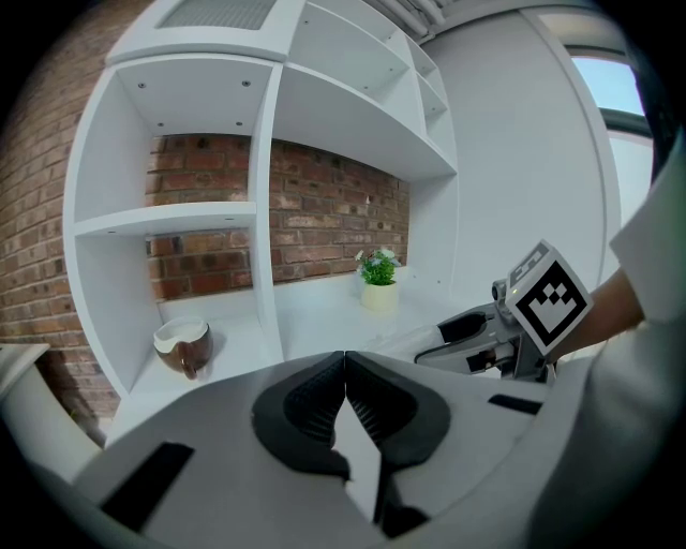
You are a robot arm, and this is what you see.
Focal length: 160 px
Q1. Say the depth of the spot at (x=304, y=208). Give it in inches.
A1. 20.8

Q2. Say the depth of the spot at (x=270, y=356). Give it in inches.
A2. 9.2

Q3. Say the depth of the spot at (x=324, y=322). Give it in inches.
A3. 15.9

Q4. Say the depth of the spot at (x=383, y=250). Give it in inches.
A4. 17.0

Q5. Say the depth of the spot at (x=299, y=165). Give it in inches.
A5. 19.0

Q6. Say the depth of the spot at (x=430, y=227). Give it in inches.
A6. 26.6

